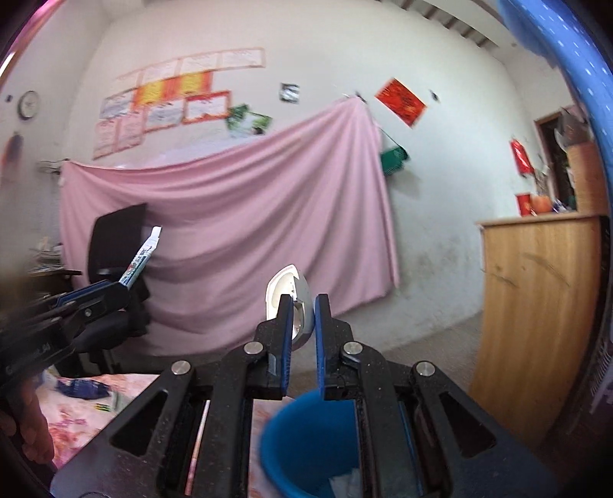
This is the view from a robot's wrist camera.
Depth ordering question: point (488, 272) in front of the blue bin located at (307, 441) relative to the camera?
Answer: No.
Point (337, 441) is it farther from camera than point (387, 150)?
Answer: No.
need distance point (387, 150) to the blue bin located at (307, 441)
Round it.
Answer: 51 in.
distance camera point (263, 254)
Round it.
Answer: 43 in.
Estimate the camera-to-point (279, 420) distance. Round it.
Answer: 11 in.
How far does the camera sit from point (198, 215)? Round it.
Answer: 42 in.
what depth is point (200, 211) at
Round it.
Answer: 41 in.
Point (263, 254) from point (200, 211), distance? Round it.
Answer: 15 in.
